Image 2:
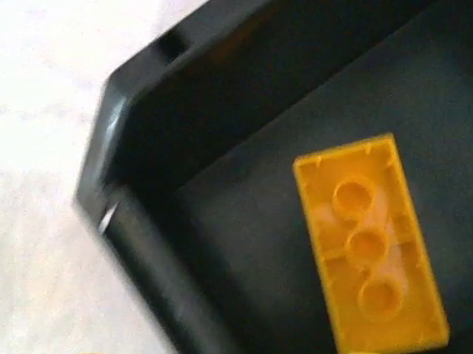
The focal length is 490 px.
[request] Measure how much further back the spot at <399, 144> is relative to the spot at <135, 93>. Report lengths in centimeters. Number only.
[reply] 6.3
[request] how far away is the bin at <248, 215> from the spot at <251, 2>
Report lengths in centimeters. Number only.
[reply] 8.7
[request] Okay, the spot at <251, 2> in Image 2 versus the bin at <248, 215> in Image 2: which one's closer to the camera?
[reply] spot at <251, 2> in Image 2
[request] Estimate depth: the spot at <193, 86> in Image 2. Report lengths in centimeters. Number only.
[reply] 12.7
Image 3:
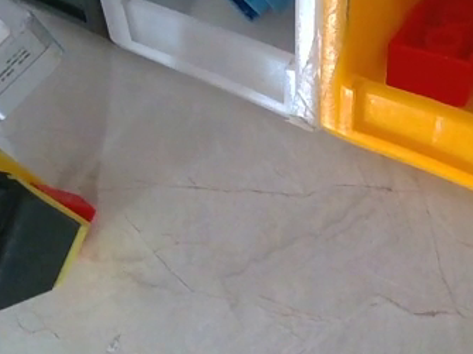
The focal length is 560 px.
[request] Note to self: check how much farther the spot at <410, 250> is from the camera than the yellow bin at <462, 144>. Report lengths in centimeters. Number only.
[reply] 4.1
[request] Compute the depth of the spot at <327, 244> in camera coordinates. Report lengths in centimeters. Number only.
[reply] 23.9
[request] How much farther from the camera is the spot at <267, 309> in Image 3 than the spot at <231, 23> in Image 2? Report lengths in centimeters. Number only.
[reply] 13.3
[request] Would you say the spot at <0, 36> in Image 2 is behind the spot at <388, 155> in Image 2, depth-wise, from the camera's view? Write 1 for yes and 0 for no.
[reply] 1
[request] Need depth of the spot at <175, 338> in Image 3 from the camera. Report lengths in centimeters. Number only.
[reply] 26.6
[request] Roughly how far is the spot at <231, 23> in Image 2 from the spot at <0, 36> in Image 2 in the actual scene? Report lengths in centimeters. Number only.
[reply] 14.4
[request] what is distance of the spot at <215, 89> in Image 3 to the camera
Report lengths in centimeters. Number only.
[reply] 28.4
